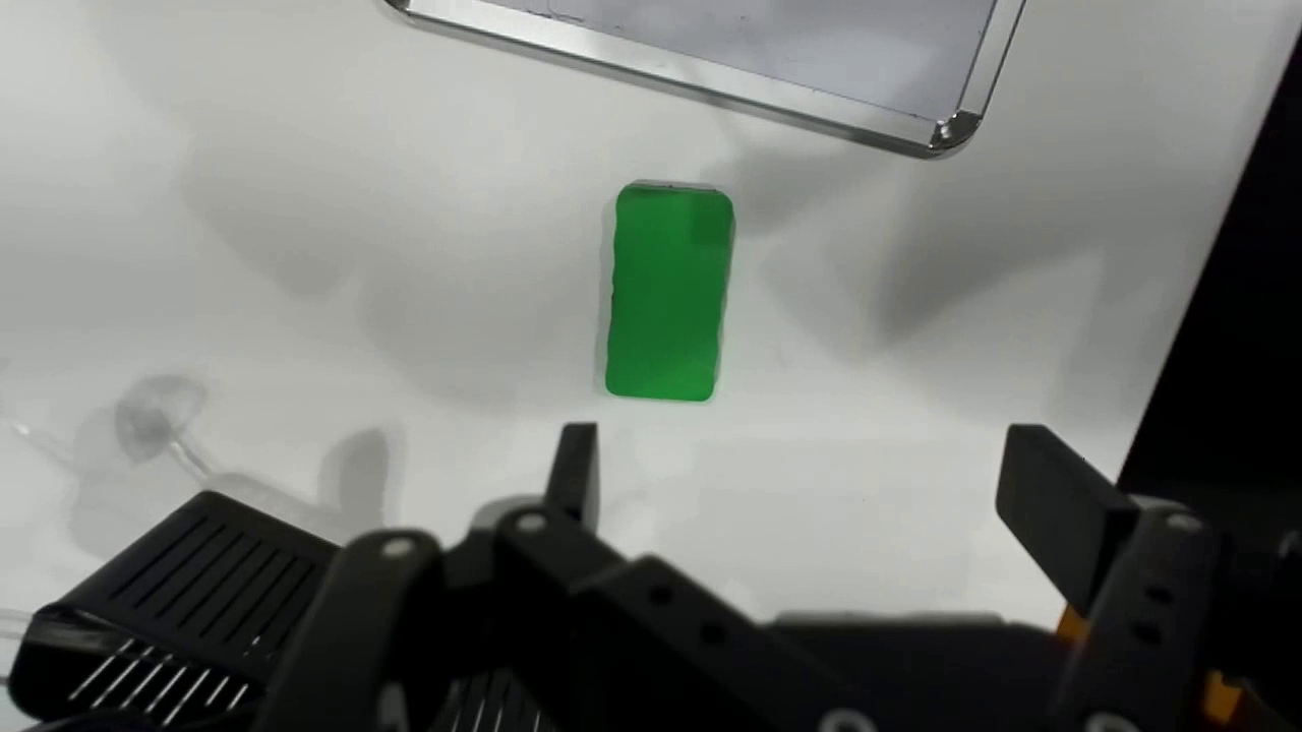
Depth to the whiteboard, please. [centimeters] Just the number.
34.4
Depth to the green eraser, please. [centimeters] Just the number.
35.1
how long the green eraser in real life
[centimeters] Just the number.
10.4
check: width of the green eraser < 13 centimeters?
Yep
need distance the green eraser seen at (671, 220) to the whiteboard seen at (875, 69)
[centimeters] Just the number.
11.6
